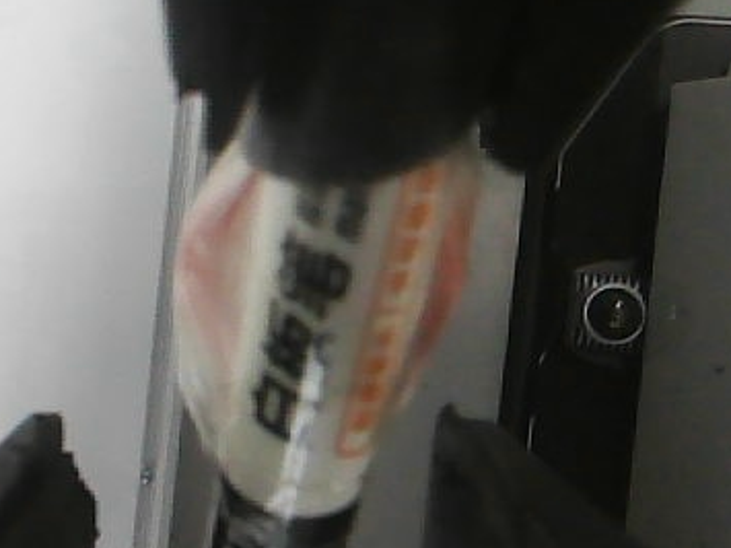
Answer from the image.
pixel <495, 314> depth value	42.3 inches
pixel <336, 279> depth estimate	3.4 inches
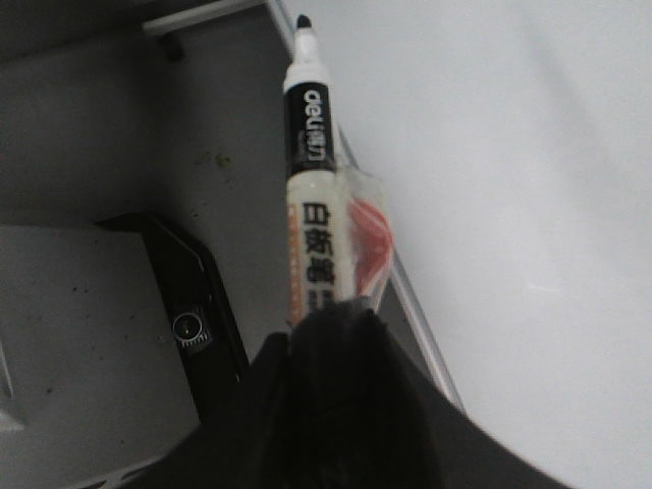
pixel <601, 275> depth value	11.6 inches
pixel <134, 326> depth estimate	29.8 inches
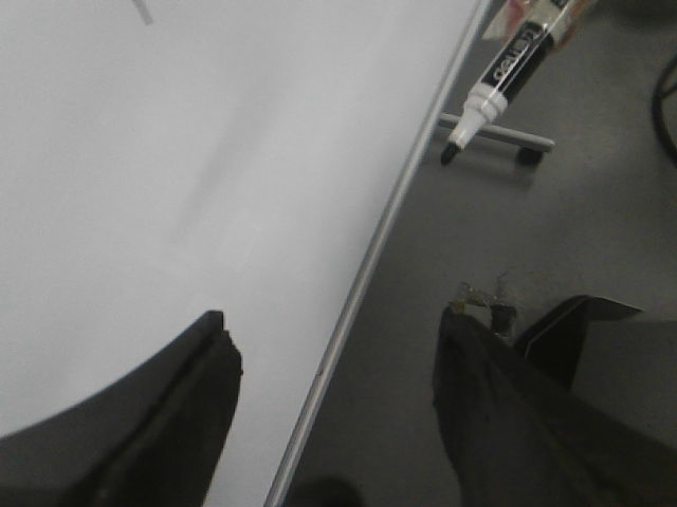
pixel <311, 196> depth value	16.4 inches
pixel <630, 360> depth estimate	28.5 inches
